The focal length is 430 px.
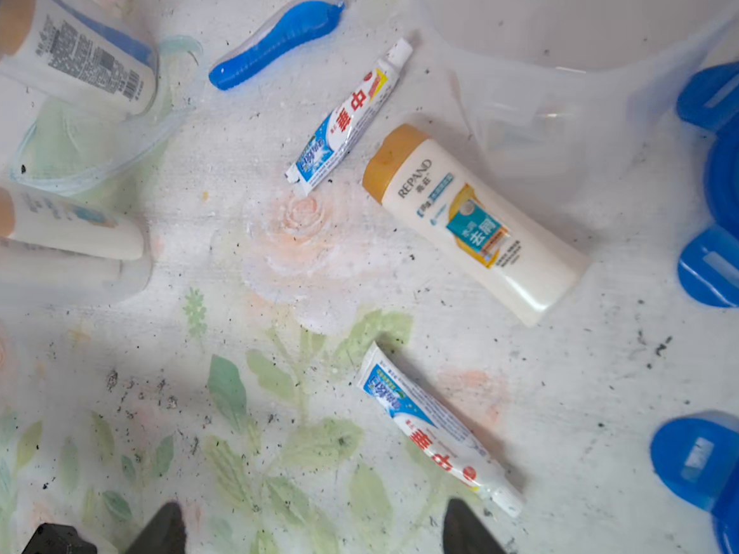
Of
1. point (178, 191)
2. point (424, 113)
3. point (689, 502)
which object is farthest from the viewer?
point (178, 191)

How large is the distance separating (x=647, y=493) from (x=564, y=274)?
0.101 metres

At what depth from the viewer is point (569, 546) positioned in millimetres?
224

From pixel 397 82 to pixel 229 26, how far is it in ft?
0.498

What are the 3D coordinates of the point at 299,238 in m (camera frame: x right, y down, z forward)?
(-0.049, -0.024, 0.285)

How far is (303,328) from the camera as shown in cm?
27.9

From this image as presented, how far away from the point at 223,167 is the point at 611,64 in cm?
24.4

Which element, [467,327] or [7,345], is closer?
[467,327]

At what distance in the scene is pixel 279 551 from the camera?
0.275 m

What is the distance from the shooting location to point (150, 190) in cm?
33.7

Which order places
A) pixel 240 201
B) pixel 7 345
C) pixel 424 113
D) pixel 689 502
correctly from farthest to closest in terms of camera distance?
1. pixel 7 345
2. pixel 240 201
3. pixel 424 113
4. pixel 689 502

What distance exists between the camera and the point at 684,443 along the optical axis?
0.694ft

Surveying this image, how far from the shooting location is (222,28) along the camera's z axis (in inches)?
12.65

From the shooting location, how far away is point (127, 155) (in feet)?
1.145

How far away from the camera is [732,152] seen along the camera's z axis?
20.8cm

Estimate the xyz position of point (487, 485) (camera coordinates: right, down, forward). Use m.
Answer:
(0.056, 0.096, 0.221)

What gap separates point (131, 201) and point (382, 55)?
0.235 metres

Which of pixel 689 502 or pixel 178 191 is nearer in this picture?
pixel 689 502

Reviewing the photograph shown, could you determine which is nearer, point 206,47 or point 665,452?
point 665,452

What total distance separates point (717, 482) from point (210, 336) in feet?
0.941

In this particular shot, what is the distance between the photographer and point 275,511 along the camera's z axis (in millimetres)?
277

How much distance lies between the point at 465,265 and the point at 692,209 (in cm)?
10.1

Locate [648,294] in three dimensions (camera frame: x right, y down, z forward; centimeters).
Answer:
(12.8, 0.7, 22.1)
